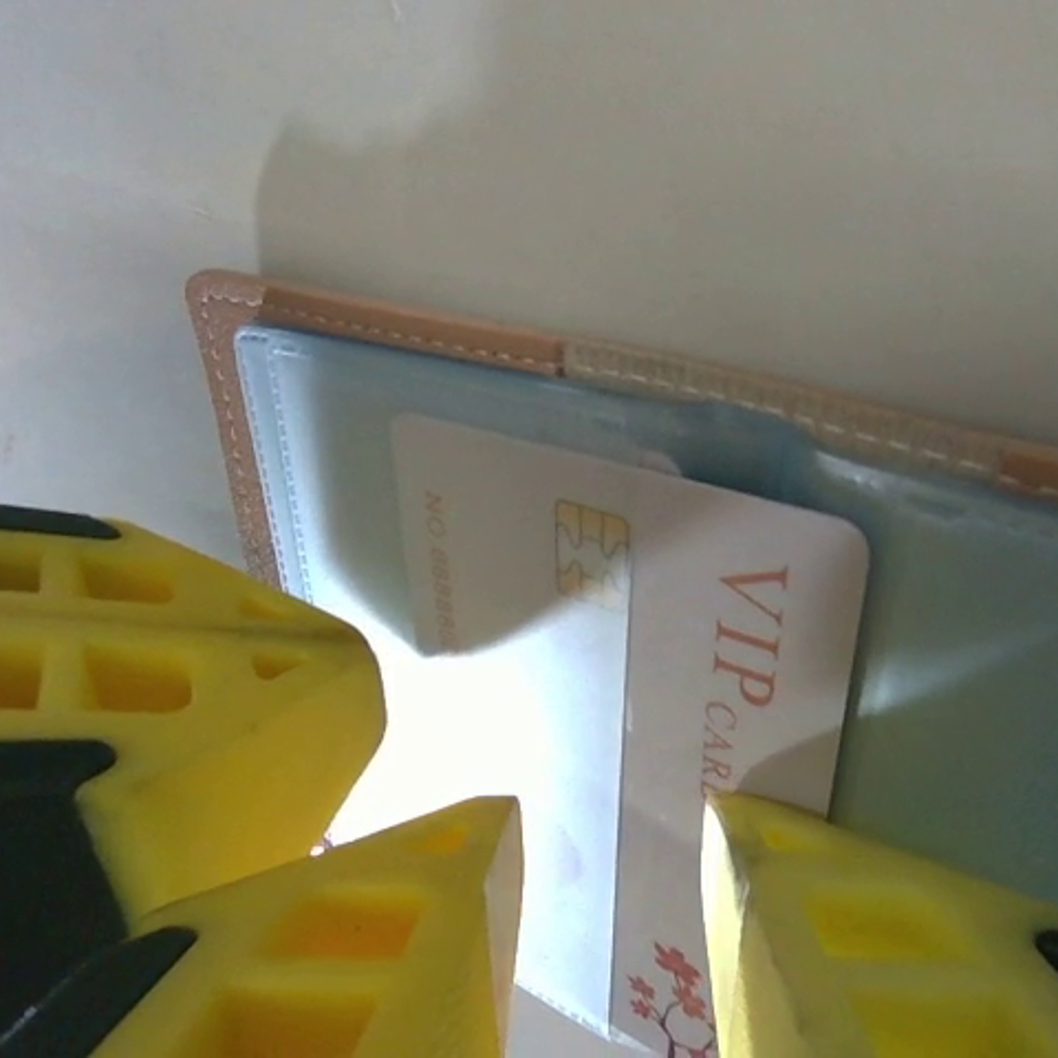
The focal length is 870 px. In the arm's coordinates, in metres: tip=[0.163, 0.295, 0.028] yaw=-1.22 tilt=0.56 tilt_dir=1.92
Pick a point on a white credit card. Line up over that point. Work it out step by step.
White credit card: at (646, 627)
Spot straight below the gripper: (649, 796)
Offset right in the image ≈ -0.001 m
Offset up in the image ≈ 0.024 m
Image right, in the arm's axes = (cos(yaw), sin(yaw)) = (cos(-1.22), sin(-1.22)) = (0.344, -0.939)
Image up, in the arm's axes = (-sin(yaw), cos(yaw)) = (0.939, 0.344)
Move = offset right × image right + offset up × image up = -0.001 × (0.344, -0.939) + 0.024 × (0.939, 0.344) = (0.022, 0.009) m
New position = tip + move = (0.163, 0.295) + (0.022, 0.009) = (0.185, 0.304) m
Distance to move = √(0.022² + 0.009²) = 0.024 m
Lined up already (within 0.02 m)? 0.024 ≥ 0.02, so no
